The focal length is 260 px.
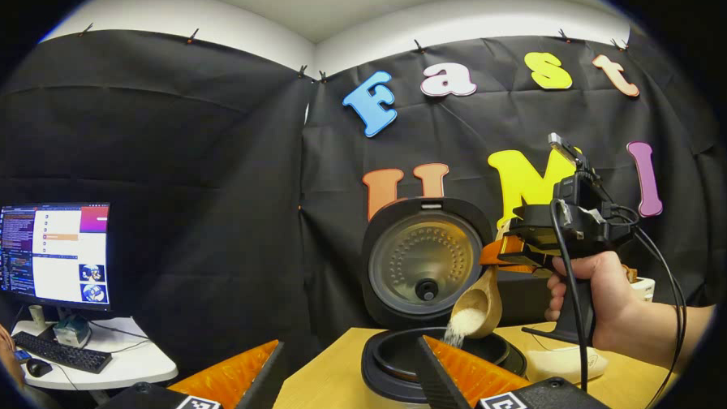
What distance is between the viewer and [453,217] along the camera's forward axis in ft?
1.220

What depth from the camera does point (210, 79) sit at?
2.546 ft

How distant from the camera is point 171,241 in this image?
0.639 meters

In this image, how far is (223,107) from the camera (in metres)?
0.831

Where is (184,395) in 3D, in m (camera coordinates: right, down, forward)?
(-0.066, 0.076, 0.050)

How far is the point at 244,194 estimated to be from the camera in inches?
34.28

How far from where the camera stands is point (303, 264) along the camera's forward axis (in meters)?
0.985

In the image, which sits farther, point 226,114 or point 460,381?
point 226,114

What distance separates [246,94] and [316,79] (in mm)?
513

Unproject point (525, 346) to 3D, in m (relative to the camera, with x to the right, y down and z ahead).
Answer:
(0.414, 0.383, 0.452)

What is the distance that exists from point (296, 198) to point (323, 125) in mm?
419

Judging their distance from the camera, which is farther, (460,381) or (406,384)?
(406,384)

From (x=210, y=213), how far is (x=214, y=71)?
26.45 inches

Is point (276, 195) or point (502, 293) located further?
point (276, 195)

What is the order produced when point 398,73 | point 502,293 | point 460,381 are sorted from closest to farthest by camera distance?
point 460,381, point 502,293, point 398,73

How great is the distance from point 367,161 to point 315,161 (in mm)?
232

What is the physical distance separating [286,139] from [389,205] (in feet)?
2.811

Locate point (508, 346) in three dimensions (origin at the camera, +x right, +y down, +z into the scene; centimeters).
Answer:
(19.4, 20.2, 24.8)

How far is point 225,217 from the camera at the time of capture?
79.8 cm

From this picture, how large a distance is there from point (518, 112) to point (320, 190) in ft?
2.734

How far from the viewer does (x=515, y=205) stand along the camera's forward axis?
0.691 m

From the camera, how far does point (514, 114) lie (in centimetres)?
73.8

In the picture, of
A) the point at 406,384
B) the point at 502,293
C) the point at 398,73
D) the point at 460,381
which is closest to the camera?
the point at 460,381
